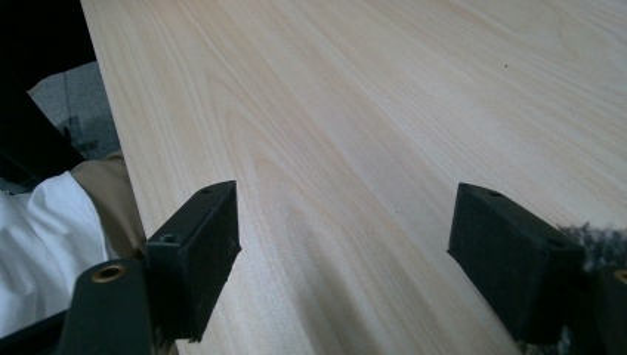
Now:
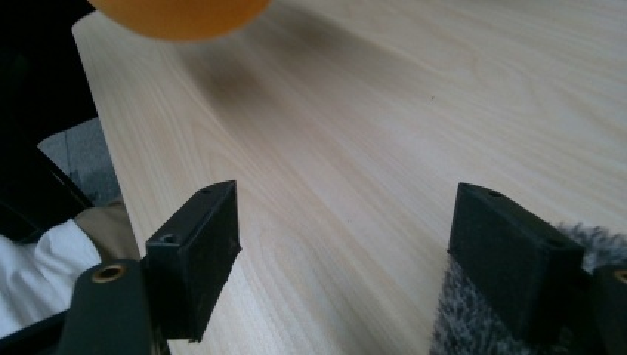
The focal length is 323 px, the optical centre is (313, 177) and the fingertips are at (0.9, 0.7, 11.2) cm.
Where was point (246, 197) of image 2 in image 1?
[271, 171]
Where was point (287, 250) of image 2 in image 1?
[321, 241]
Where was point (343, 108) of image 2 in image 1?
[392, 71]
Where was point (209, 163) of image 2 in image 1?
[226, 124]
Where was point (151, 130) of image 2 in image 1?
[158, 80]
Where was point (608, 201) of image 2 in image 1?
out of view
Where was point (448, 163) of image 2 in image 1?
[526, 151]
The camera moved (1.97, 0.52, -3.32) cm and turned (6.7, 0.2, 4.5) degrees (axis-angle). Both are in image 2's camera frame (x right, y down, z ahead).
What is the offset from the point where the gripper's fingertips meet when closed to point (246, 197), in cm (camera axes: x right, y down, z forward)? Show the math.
Match in image 1: (271, 171)
Lens distortion: small
Without the rotation = (271, 171) rotated by (-6.7, -0.2, -4.5) degrees = (271, 212)
Shift in x = 271 - 246 = 25 px
Pixels from centre = 271 - 313 = -42 px
Depth = (focal length * move right - pixels from centre * move ahead) / shift = (323 * 1.97 - (-42) * (-3.32)) / 25 = (636.31 - 139.44) / 25 = 496.87 / 25 = 19.9 cm
Right of the camera = (x - centre x) * depth / focal length = (246 - 313) * 19.9 / 323 = -4.1 cm
Down from the camera = (y - centre y) * depth / focal length = (197 - 177) * 19.9 / 323 = 1.2 cm
From the fingertips = (right, down, depth) - fingertips = (-4.1, 1.2, 19.9) - (0.9, 0.7, 11.2) = (-5.0, 0.5, 8.7) cm
Between the fingers? no
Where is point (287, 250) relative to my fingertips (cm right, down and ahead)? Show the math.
Match in image 1: (321, 241)
Lens distortion: small
Without the rotation = (321, 241) rotated by (-6.7, -0.2, -4.5) degrees = (327, 281)
Shift in x = 327 - 287 = 40 px
Pixels from centre = 327 - 313 = 14 px
Depth = (focal length * move right - pixels from centre * move ahead) / shift = (323 * 1.97 - 14 * (-3.32)) / 40 = (636.31 - (-46.48)) / 40 = 682.79 / 40 = 17.1 cm
Right of the camera = (x - centre x) * depth / focal length = (287 - 313) * 17.1 / 323 = -1.4 cm
Down from the camera = (y - centre y) * depth / focal length = (250 - 177) * 17.1 / 323 = 3.9 cm
From the fingertips = (right, down, depth) - fingertips = (-1.4, 3.9, 17.1) - (0.9, 0.7, 11.2) = (-2.3, 3.2, 5.9) cm
Between the fingers? no
